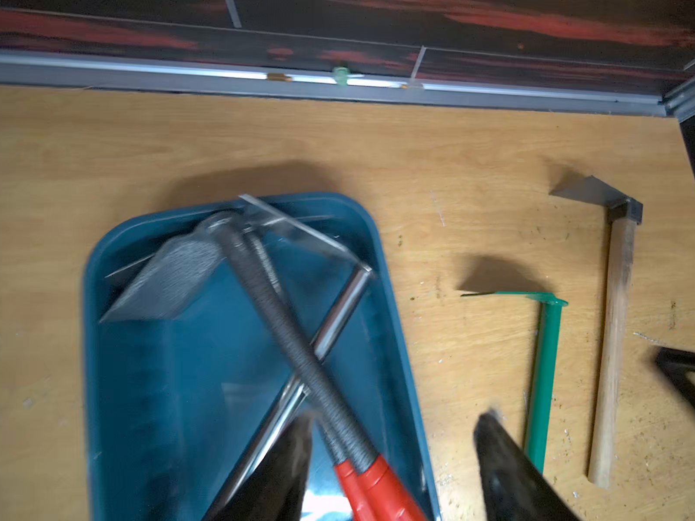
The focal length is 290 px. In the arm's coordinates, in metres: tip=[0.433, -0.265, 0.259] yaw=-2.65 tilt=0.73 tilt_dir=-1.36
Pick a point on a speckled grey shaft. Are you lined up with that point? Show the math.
Speckled grey shaft: pixel (344, 426)
Spot straight below the gripper: (333, 361)
Error right in the picture ≈ 0.003 m
Error up in the picture ≈ -0.038 m
Picture right, in the arm's axes = (cos(yaw), sin(yaw)) = (cos(-2.65), sin(-2.65)) = (-0.882, -0.472)
Picture up, in the arm's axes = (-sin(yaw), cos(yaw)) = (0.472, -0.882)
Move = error right × picture right + error up × picture up = 0.003 × (-0.882, -0.472) + (-0.038) × (0.472, -0.882) = (-0.021, 0.032) m
New position = tip + move = (0.433, -0.265) + (-0.021, 0.032) = (0.412, -0.233) m
Distance to move = √((-0.021)² + 0.032²) = 0.038 m
Lined up (within 0.02 m)? 0.038 ≥ 0.02, so no
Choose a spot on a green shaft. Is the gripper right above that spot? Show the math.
Green shaft: pixel (550, 315)
Spot straight below the gripper: (333, 361)
Error right in the picture ≈ 0.264 m
Error up in the picture ≈ 0.049 m
Picture right, in the arm's axes = (cos(yaw), sin(yaw)) = (cos(-2.65), sin(-2.65)) = (-0.882, -0.472)
Picture up, in the arm's axes = (-sin(yaw), cos(yaw)) = (0.472, -0.882)
Move = error right × picture right + error up × picture up = 0.264 × (-0.882, -0.472) + 0.049 × (0.472, -0.882) = (-0.210, -0.168) m
New position = tip + move = (0.433, -0.265) + (-0.210, -0.168) = (0.223, -0.433) m
Distance to move = √((-0.210)² + (-0.168)²) = 0.269 m
Lined up (within 0.02 m)? 0.269 ≥ 0.02, so no
